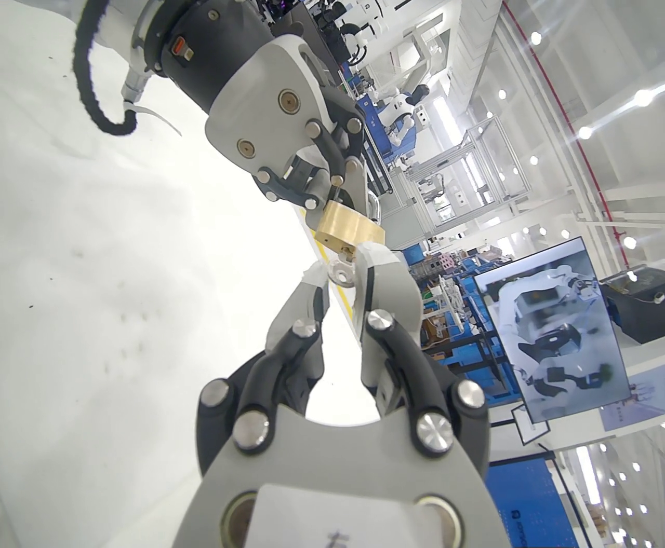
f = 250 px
The padlock at (348, 228) closer than the point at (590, 398)? Answer yes or no.
Yes.
Is the point at (330, 378) less than 0.2 m out from the lens? Answer yes or no.
No.
How far back from the lens is the point at (531, 39)?
4.15 m.
